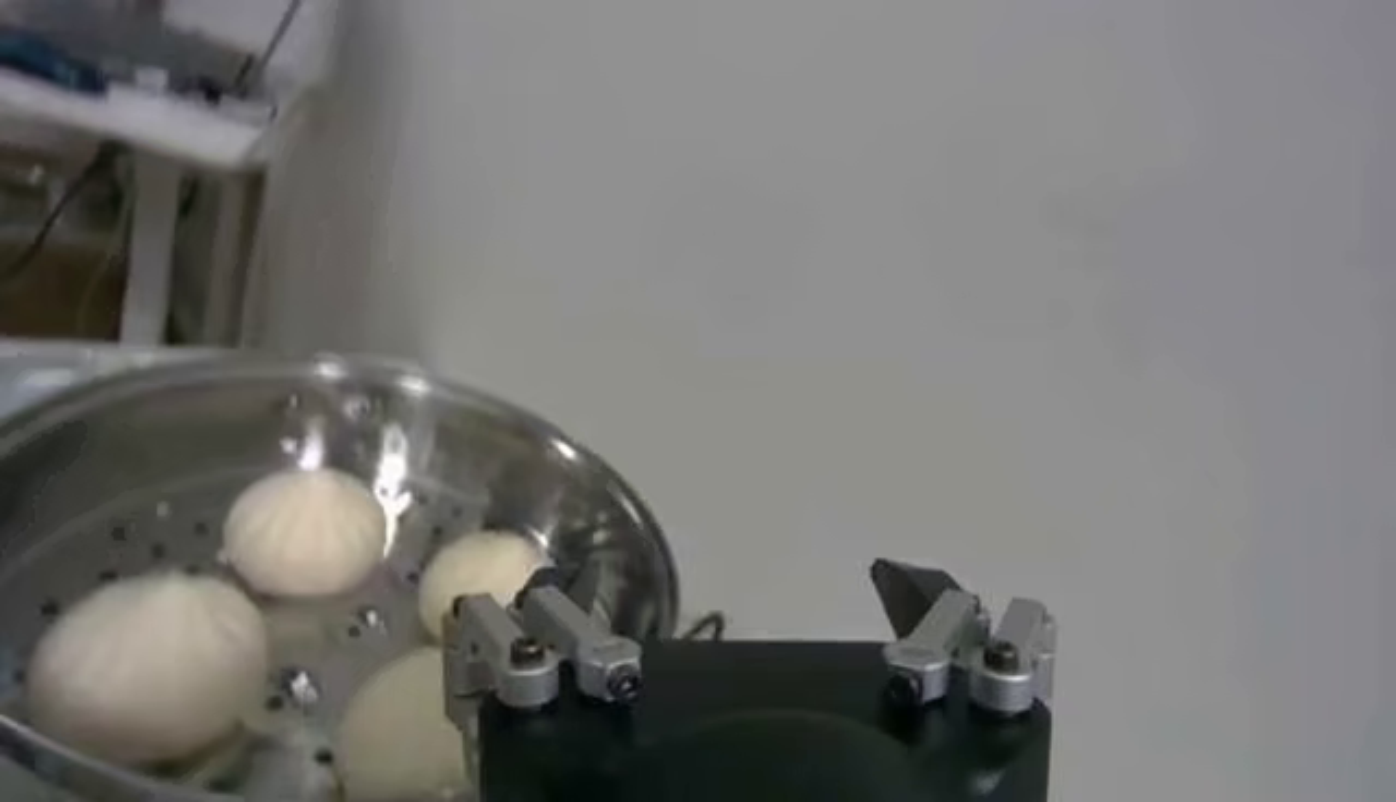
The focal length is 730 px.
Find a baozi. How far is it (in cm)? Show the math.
Pixel: (306, 530)
Edges: (304, 471), (304, 598)
Apparent span = 598 - 471 = 127 px
True span ~ 6.3 cm
Depth = focal length * true span / apparent span = 730 * 6.3 / 127 = 36.2 cm
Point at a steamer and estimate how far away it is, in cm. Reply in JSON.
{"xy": [587, 524], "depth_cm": 40.6}
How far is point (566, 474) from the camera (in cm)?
42.1
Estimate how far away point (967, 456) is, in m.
0.455
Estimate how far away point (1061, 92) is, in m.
0.406
